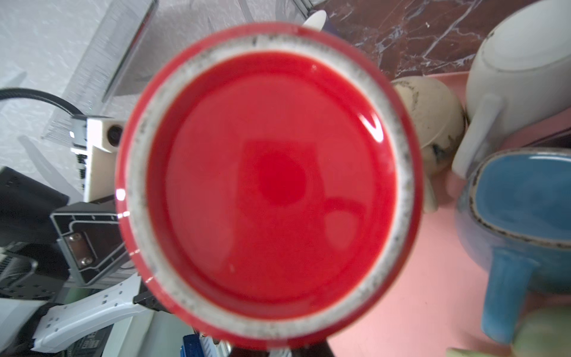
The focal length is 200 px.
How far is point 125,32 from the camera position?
463mm

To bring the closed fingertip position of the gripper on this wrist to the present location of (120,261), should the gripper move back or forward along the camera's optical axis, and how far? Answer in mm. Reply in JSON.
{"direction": "forward", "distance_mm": 76}

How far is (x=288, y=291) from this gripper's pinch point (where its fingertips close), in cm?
4.4

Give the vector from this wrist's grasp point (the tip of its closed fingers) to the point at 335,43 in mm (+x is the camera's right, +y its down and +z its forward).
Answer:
(15, -83, -44)

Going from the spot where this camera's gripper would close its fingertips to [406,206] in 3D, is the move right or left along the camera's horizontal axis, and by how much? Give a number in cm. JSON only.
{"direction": "right", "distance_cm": 3.4}

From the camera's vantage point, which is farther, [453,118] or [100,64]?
[100,64]

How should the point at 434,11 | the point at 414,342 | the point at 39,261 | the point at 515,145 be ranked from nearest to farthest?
the point at 515,145 → the point at 414,342 → the point at 39,261 → the point at 434,11

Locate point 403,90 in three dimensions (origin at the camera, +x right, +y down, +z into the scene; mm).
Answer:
(121, -81, 194)

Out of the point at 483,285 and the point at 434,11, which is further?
the point at 434,11

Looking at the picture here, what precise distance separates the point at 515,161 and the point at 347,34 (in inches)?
17.24

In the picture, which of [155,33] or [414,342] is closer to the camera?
[414,342]

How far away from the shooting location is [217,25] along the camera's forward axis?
0.574m

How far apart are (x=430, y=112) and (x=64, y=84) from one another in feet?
2.315

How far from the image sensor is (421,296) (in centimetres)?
20.2

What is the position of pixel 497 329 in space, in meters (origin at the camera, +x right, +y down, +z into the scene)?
(0.139, 0.088, 0.127)

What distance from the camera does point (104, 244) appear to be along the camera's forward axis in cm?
17.5

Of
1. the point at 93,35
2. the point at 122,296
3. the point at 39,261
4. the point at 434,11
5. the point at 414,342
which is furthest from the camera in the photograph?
the point at 93,35

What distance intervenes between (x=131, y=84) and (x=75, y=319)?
491 millimetres

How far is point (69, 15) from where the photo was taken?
43.4 cm

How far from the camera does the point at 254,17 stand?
615 mm

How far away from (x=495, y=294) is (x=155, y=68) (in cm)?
70.6

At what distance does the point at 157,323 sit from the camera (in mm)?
621

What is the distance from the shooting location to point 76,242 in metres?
0.167

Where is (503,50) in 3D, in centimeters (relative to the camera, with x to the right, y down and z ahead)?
(15.4, -8.3, 13.7)

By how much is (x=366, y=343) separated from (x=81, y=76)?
0.721 metres

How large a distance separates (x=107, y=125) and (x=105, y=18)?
0.441 m

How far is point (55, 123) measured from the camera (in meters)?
0.469
